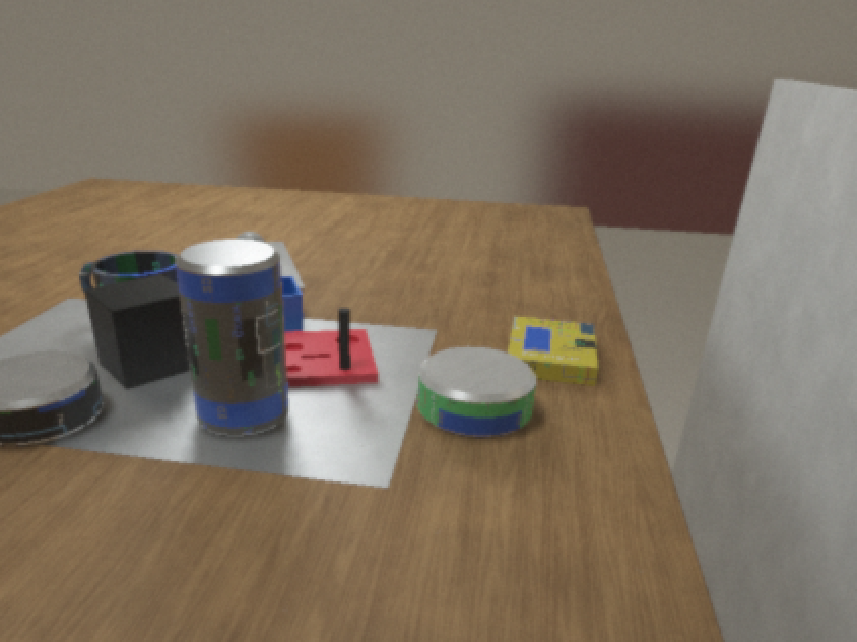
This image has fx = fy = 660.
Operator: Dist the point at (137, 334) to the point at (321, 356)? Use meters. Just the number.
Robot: 0.147
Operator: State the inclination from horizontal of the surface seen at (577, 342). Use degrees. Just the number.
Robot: 0
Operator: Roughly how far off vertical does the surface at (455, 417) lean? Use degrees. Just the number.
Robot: 0
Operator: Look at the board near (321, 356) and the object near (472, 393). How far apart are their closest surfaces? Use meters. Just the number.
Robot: 0.041
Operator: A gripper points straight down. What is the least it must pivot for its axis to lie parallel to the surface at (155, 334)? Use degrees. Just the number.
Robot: 0
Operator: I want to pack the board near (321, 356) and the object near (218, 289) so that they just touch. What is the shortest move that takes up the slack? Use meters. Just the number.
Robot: 0.010
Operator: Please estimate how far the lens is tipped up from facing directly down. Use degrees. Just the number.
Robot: 68
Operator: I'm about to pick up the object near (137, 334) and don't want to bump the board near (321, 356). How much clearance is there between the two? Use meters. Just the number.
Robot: 0.050
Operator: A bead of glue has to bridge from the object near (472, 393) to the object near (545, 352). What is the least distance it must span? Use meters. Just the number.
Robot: 0.024
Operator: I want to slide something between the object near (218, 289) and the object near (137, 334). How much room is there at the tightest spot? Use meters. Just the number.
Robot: 0.059
